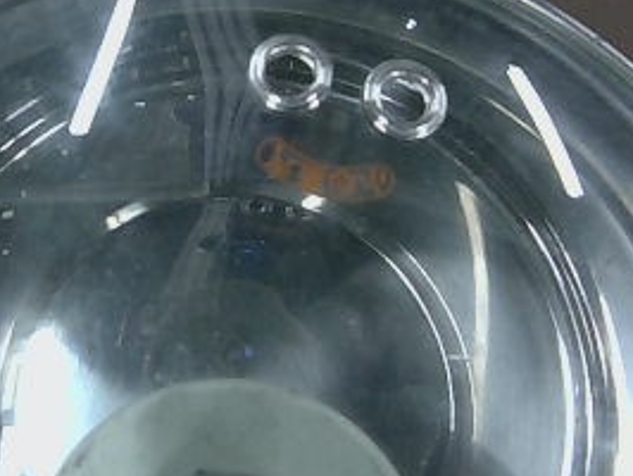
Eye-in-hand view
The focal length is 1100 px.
The image puts the surface at column 255, row 296 at a depth of 233 mm.
The image puts the surface at column 265, row 460 at a depth of 182 mm.
The image puts the surface at column 546, row 32 at a depth of 214 mm.
The image puts the surface at column 148, row 303 at a depth of 233 mm.
The image puts the surface at column 612, row 170 at a depth of 221 mm.
The image puts the surface at column 196, row 412 at a depth of 184 mm.
Seen from the camera, the surface at column 239, row 434 lies at a depth of 183 mm.
The segment joining the surface at column 255, row 296 and the surface at column 612, row 170 has a length of 76 mm.
